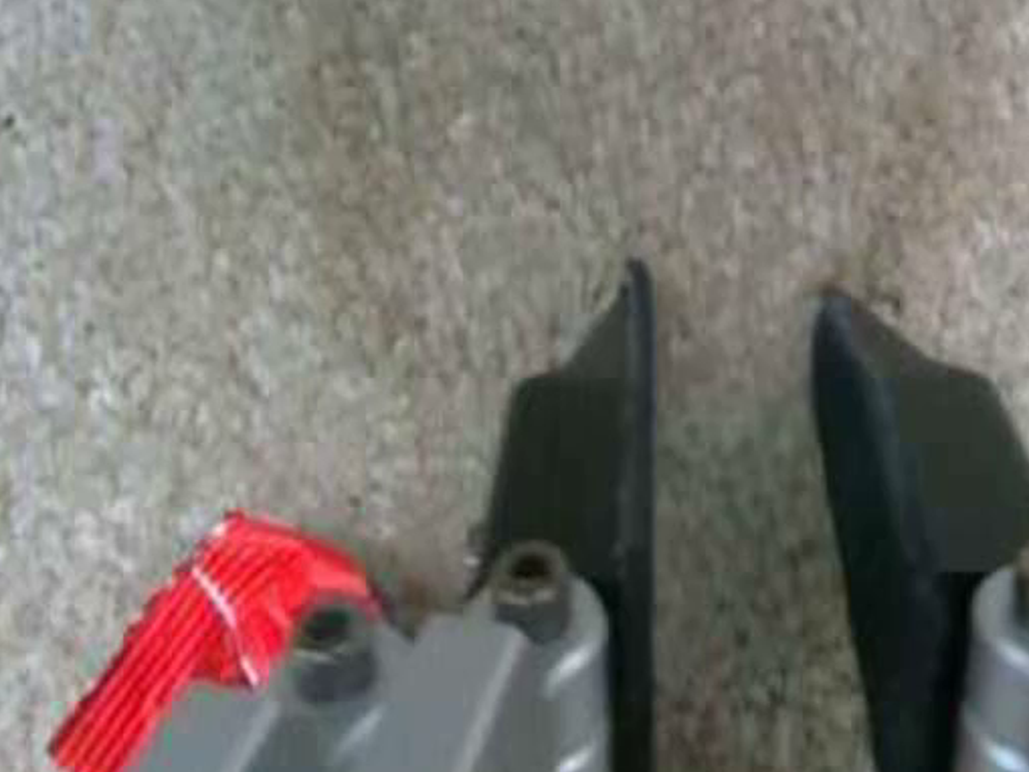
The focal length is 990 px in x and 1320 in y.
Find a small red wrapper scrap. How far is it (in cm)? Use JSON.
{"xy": [215, 623], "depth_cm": 11.0}
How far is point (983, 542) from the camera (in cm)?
8.6
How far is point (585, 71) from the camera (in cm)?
13.2
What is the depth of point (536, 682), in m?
0.076
